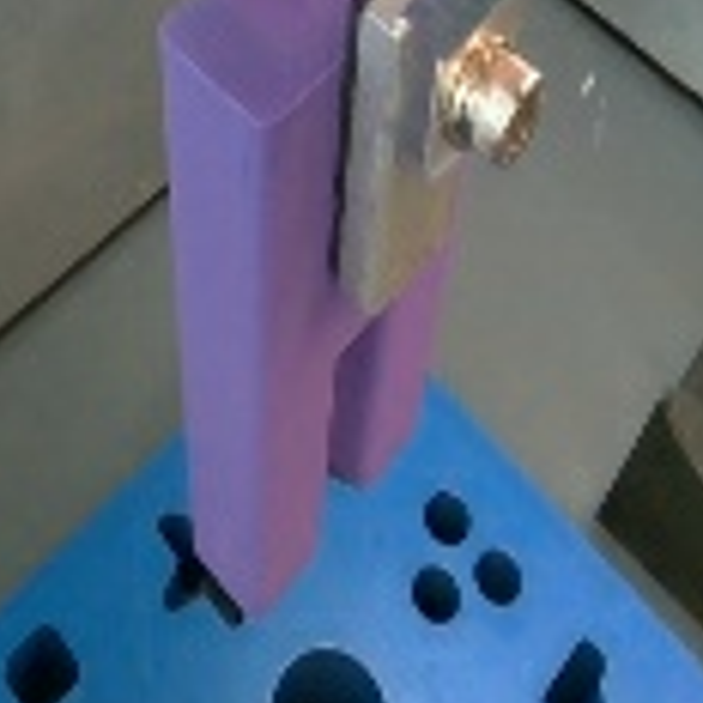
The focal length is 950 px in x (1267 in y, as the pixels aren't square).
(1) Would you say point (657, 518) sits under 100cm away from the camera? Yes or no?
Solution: Yes.
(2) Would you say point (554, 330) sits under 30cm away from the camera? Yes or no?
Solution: No.
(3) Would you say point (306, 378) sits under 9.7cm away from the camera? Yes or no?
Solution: No.
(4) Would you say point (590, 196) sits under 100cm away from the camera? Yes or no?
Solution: Yes.
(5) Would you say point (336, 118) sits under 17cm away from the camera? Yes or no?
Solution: Yes.
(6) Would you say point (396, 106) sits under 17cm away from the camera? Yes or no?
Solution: Yes.
